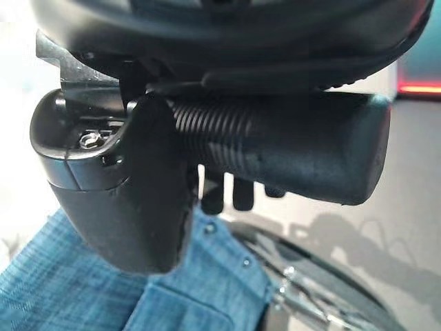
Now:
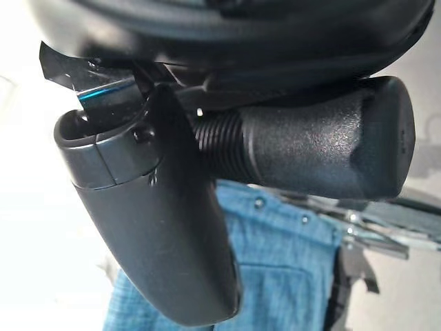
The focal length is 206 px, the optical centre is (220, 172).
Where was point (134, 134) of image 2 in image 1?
moved
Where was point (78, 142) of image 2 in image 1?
moved
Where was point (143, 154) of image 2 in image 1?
moved
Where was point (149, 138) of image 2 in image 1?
moved
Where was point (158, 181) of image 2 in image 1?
moved
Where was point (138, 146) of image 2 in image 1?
moved
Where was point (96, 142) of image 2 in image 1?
moved
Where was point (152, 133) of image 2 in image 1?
moved
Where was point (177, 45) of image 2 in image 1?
on the gripper
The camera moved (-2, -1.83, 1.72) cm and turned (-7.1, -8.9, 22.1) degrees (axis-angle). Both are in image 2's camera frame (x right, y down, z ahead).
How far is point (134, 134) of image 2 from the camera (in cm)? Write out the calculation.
Same point in image 1: it moved, so can't triangulate
Depth ≈ 5.9 cm
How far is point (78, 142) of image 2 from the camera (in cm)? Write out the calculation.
Same point in image 1: it moved, so can't triangulate
Depth ≈ 5.8 cm
